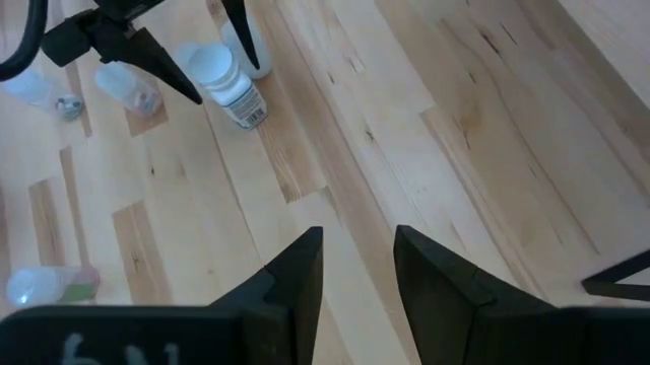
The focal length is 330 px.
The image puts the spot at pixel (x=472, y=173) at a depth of 30 cm.
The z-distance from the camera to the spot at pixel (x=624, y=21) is 17 cm.
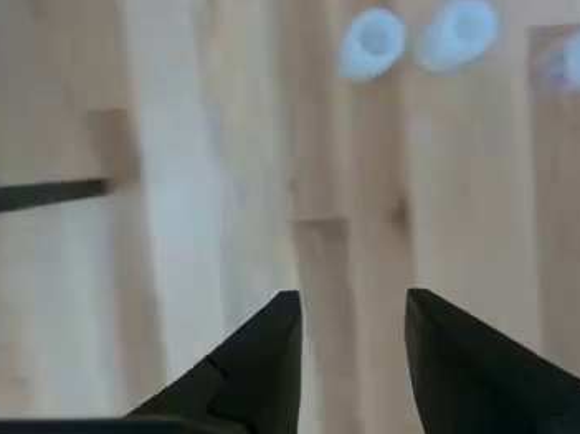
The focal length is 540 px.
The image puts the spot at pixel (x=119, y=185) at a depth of 35 cm.
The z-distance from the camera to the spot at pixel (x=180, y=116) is 35 cm.
